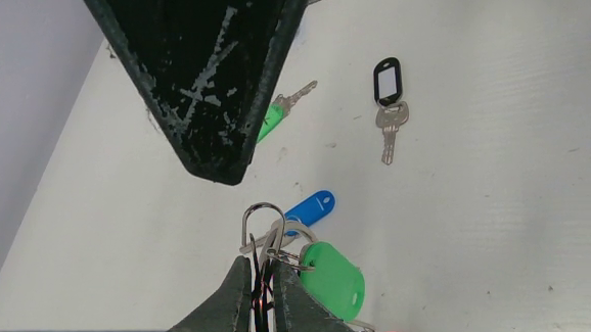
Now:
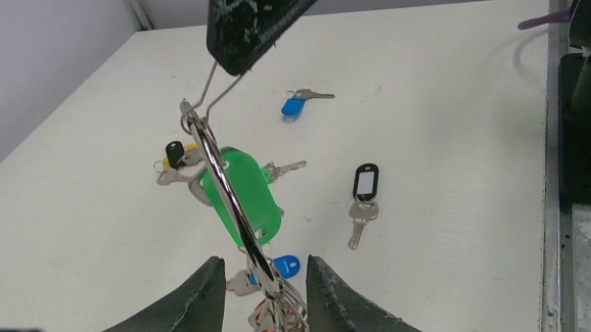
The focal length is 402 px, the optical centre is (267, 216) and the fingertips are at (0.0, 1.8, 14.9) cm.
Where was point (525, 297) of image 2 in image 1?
out of view
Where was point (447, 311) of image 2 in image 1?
[512, 206]
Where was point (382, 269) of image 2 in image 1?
[426, 177]
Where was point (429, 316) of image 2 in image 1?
[493, 217]
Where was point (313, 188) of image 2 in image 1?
[330, 108]
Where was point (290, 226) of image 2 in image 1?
[315, 158]
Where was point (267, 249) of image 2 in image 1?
[296, 192]
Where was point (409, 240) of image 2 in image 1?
[451, 135]
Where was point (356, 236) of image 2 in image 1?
[389, 148]
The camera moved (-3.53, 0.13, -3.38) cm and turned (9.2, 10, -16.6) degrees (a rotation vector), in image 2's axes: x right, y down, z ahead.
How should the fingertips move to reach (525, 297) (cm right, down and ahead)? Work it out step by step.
In image 1: out of view, so can't triangulate
Depth ≈ 27.8 cm
Right of the camera ≈ 18.1 cm
Down from the camera ≈ 5.7 cm
Offset = (right, down, depth) - fingertips = (18.1, 5.7, 27.8) - (0.0, 1.8, 14.9) = (18.1, 3.9, 12.9) cm
Between the fingers? no
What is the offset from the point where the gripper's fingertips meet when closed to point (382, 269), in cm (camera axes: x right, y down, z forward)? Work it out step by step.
In image 1: (426, 177)
Lens distortion: small
With the camera's turn undone = (426, 177) rotated by (-9.2, -10, 16.6) degrees = (346, 276)
Parallax in x = 346 - 382 = -36 px
Pixels from centre = 346 - 267 = 79 px
Depth = (focal length × move right - pixels from centre × move ahead) / parallax = (402 × (-3.53) - 79 × (-3.38)) / (-36) = (-1419.06 - (-267.02)) / (-36) = -1152.04 / (-36) = 32.0 cm
Right of the camera = (x - centre x) × depth / focal length = (382 - 267) × 32.0 / 402 = 9.2 cm
Down from the camera = (y - centre y) × depth / focal length = (269 - 216) × 32.0 / 402 = 4.2 cm
Offset = (right, down, depth) - fingertips = (9.2, 4.2, 32.0) - (0.0, 1.8, 14.9) = (9.2, 2.4, 17.1) cm
Between the fingers? no
